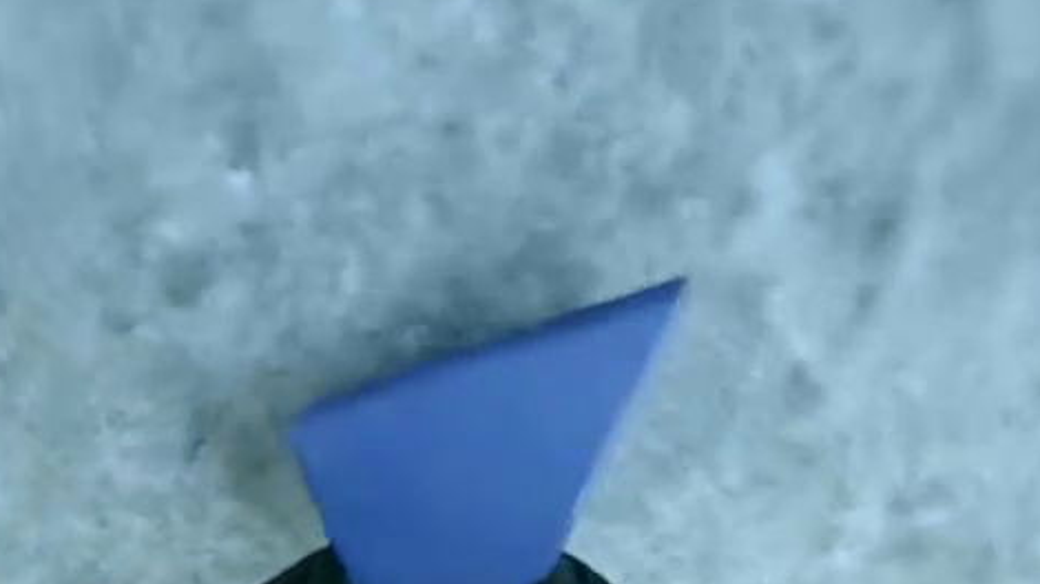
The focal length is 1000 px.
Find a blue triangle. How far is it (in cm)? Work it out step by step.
Position in the image: (468, 496)
Opposite edges: (319, 403), (566, 536)
Size in the image = sqrt((566 - 319)^2 + (536 - 403)^2) = 281 px
Actual size ≈ 3.2 cm
Distance = focal length * actual size / size in the image = 1000 * 3.2 / 281 = 11.4 cm
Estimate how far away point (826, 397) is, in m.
0.12
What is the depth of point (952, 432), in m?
0.12
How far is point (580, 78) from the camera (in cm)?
10.6
